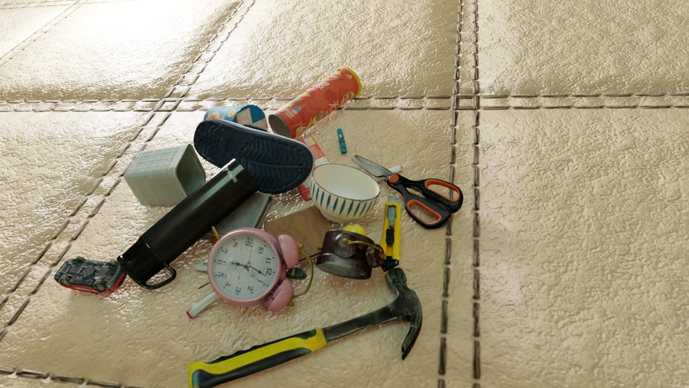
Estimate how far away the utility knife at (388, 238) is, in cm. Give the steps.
Edge pixels: (391, 195), (389, 270)
True span parallel to the image plane ~ 11.6 cm
Span in pixels = sqrt((391 - 389)**2 + (270 - 195)**2) = 75 px
Focal length ~ 490 px
Depth = focal length * true span / span in pixels = 490 * 11.6 / 75 = 75.8 cm
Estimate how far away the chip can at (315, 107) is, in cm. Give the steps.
Edge pixels: (274, 132), (358, 75)
True span parallel to the image plane ~ 21.7 cm
Span in pixels = sqrt((358 - 274)**2 + (132 - 75)**2) = 102 px
Depth = focal length * true span / span in pixels = 490 * 21.7 / 102 = 104.2 cm
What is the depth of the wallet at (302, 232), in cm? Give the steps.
Edge pixels: (265, 223), (317, 251)
True span parallel to the image plane ~ 9.8 cm
Span in pixels = sqrt((317 - 265)**2 + (251 - 223)**2) = 59 px
Depth = focal length * true span / span in pixels = 490 * 9.8 / 59 = 81.4 cm
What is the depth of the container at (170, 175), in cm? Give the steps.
Edge pixels: (124, 175), (206, 175)
True span parallel to the image plane ~ 15.4 cm
Span in pixels = 206 - 124 = 82 px
Depth = focal length * true span / span in pixels = 490 * 15.4 / 82 = 92.0 cm
